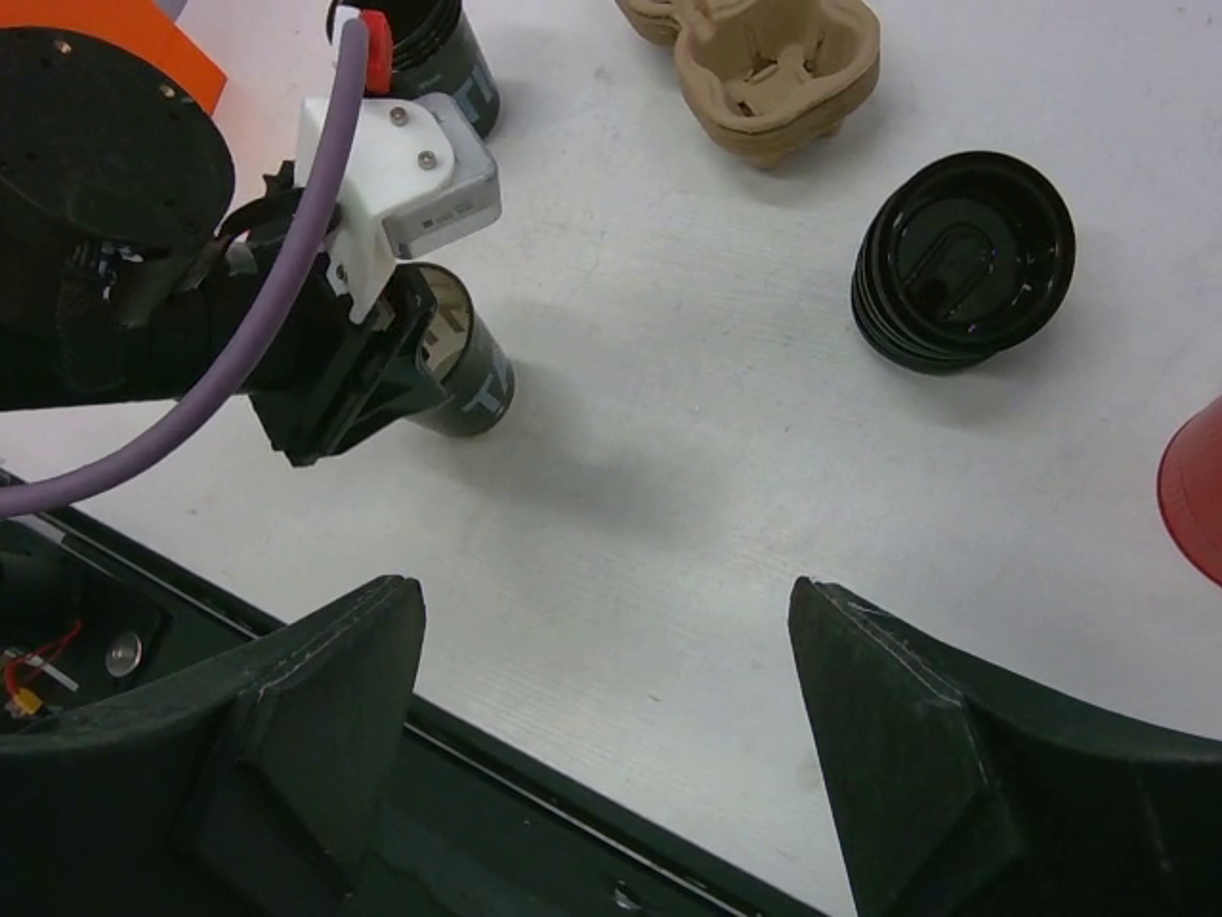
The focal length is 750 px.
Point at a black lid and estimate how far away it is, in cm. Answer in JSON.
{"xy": [965, 266], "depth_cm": 35.0}
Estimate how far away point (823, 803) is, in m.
0.36
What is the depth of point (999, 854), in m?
0.07
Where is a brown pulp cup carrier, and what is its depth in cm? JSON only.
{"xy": [774, 71], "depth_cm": 46.8}
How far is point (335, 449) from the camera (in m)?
0.34
